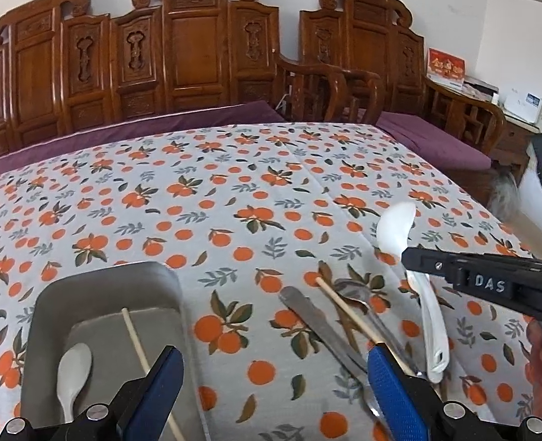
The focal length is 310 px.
Input: Work out how far the tablecloth at (256, 189) is from the camera's viewpoint. [cm] Just the number.
Output: 43.7
Input: Is the spot at (175, 339) in front of the spot at (155, 103), as seen from the camera?
Output: yes
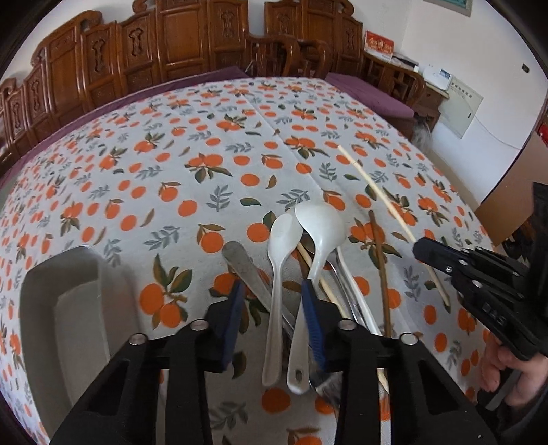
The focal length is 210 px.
Input: Work out how far the spot at (257, 164) is from the camera's viewpoint. [cm] Just the number.
Output: 24.8
Input: Is the spot at (153, 280) in front of the spot at (136, 119), as seen from the camera?
Output: yes
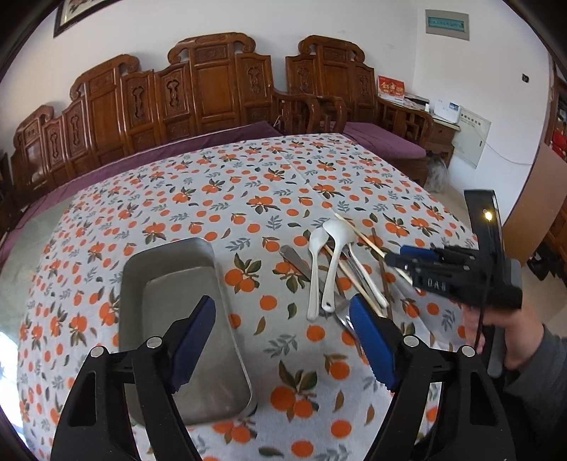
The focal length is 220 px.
Input: Work out how far the steel tray at (167, 301) is from the camera's viewpoint. [cm] Just the number.
Output: 24.5
Input: Is the spot at (123, 195) in front of the spot at (124, 127), as seen from the camera?
Output: yes
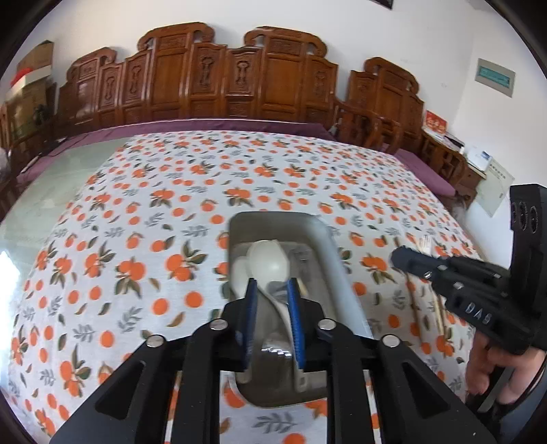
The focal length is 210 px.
Input: Work out how far the metal tray at (328, 246) is from the camera's viewpoint. [cm] Just the number.
Output: 25.2
Input: Is the white spoon at (268, 261) in front of the spot at (373, 113), as seen from the camera?
Output: yes
